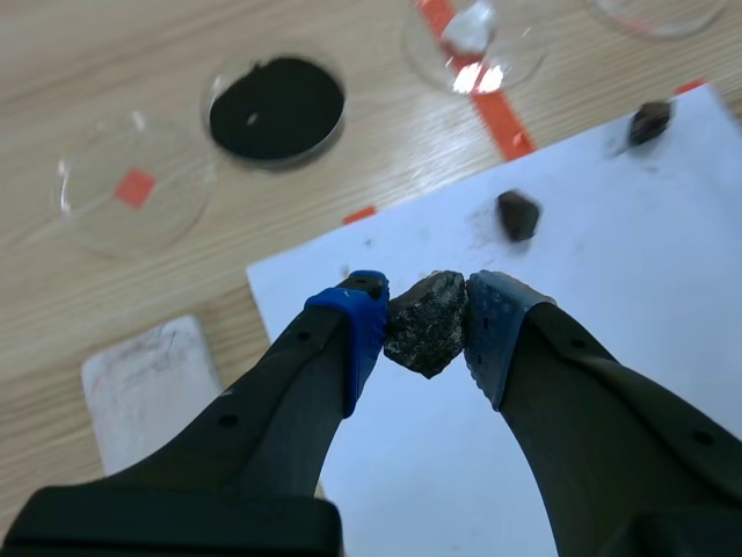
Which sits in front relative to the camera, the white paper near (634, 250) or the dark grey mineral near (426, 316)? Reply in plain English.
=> Of the white paper near (634, 250) and the dark grey mineral near (426, 316), nearest the camera position is the dark grey mineral.
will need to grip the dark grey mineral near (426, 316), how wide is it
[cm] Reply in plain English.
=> Width-wise, the dark grey mineral near (426, 316) comes in at 2 centimetres.
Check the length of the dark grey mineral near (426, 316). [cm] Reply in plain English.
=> Judging from the image, the dark grey mineral near (426, 316) is about 3 centimetres long.
